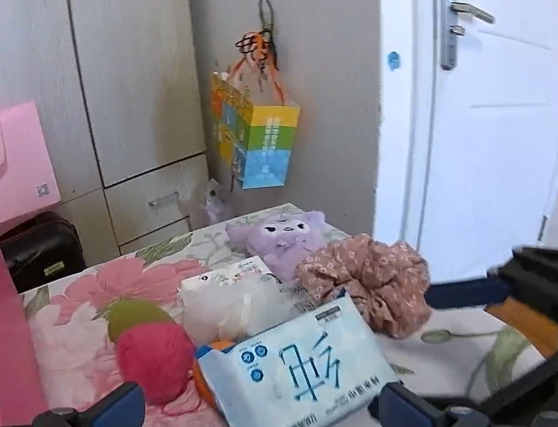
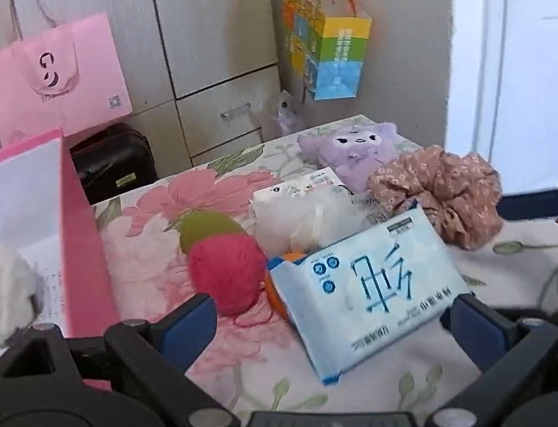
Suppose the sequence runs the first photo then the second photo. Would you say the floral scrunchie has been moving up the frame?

yes

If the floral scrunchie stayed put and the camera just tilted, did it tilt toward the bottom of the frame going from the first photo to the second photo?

yes

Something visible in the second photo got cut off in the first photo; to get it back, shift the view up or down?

down

